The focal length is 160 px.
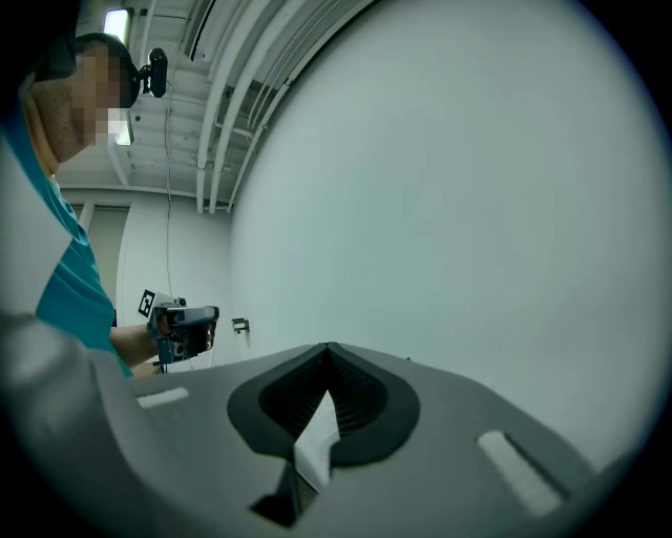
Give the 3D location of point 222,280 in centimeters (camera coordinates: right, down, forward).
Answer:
(-149.8, 17.8, 183.6)

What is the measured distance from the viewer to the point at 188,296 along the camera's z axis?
1.521 metres

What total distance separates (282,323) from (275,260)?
0.257 metres

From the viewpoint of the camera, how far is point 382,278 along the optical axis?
274 mm

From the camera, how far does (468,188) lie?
0.556ft

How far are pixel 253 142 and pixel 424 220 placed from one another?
1457mm

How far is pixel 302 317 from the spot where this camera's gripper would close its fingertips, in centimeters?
38.5

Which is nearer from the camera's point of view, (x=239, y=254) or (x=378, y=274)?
(x=378, y=274)

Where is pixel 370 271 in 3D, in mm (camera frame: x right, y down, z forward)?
(66, 10, 295)

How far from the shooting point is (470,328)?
0.545ft

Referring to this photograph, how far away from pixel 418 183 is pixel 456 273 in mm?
154

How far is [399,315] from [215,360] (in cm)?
229.2

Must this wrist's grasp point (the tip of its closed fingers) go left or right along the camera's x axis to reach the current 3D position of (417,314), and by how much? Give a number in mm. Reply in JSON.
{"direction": "right", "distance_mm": 134}

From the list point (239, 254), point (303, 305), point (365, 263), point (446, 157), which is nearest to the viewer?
point (446, 157)

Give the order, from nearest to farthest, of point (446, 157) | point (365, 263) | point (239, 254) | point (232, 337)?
point (446, 157) < point (365, 263) < point (239, 254) < point (232, 337)

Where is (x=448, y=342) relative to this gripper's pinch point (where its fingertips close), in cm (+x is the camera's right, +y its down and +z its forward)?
(16.9, 5.5, 7.9)

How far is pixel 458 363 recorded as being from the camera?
171mm

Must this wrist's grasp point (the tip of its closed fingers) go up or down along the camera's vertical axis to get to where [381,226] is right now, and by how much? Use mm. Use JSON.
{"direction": "up", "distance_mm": 126}

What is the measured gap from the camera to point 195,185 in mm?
1585

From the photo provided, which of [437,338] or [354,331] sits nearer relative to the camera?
[437,338]

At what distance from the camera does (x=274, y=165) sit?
0.750 metres

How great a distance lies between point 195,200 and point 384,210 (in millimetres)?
2750

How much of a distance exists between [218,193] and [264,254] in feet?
5.810

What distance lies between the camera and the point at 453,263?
190mm

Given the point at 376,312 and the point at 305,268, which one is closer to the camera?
the point at 376,312

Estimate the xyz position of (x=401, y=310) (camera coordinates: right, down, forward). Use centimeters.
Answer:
(10.9, 7.2, 24.5)

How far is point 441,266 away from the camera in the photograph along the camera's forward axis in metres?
0.202
